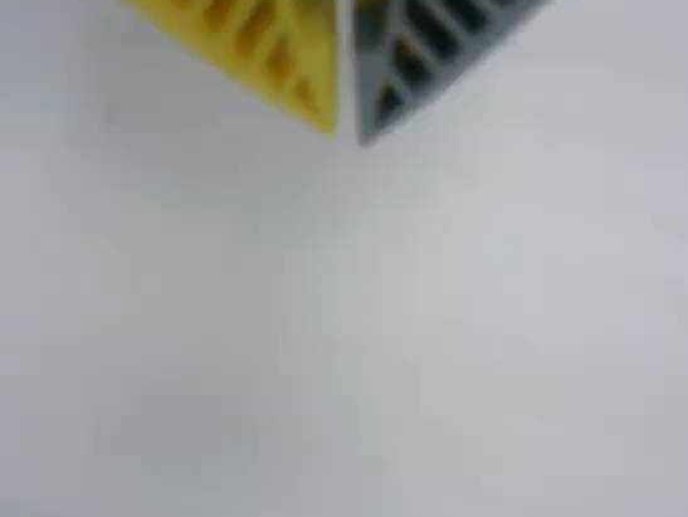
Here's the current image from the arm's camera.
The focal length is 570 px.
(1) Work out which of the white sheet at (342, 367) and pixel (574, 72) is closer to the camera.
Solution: the white sheet at (342, 367)
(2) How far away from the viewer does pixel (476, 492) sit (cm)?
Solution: 18.9 centimetres
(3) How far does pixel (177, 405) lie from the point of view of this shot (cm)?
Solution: 19.2 centimetres
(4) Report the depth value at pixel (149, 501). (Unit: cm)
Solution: 17.8 centimetres
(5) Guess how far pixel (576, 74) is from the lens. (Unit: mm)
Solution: 252 millimetres
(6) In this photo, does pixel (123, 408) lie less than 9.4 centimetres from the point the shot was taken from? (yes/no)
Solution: no
